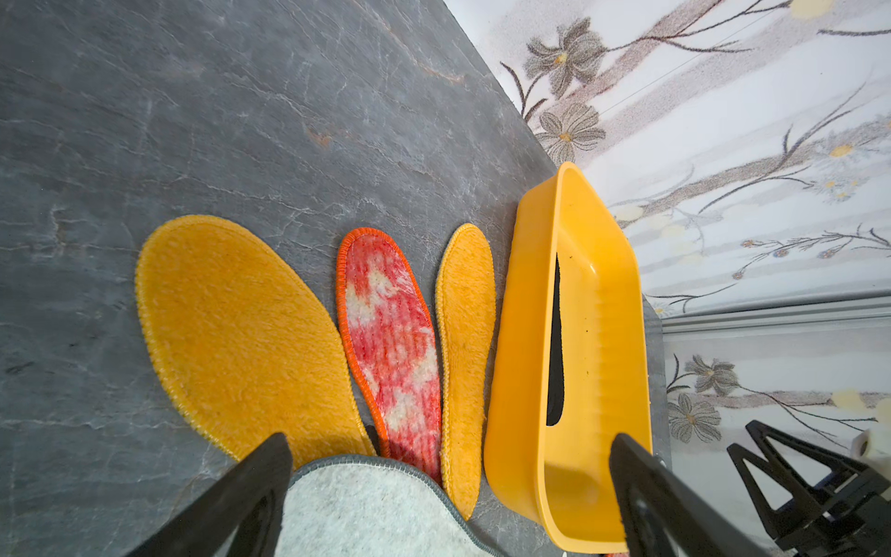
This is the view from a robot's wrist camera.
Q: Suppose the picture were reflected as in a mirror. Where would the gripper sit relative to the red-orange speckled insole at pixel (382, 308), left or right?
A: left
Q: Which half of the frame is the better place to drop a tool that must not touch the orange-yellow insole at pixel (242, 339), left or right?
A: right
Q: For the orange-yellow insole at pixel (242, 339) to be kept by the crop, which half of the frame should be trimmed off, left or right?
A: right
